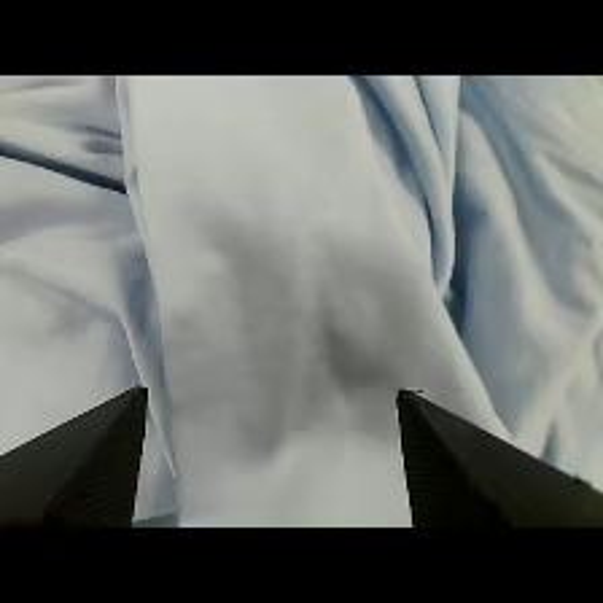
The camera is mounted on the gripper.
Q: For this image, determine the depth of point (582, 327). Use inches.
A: Depth: 10.0 in.
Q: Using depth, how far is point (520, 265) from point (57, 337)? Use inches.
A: It comes to 6.9 in.
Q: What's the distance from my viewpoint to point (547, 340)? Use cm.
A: I'd estimate 25.1 cm.
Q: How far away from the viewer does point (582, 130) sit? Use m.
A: 0.263 m.
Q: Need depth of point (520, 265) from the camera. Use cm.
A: Its depth is about 25.3 cm.
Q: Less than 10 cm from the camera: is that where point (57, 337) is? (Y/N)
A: N
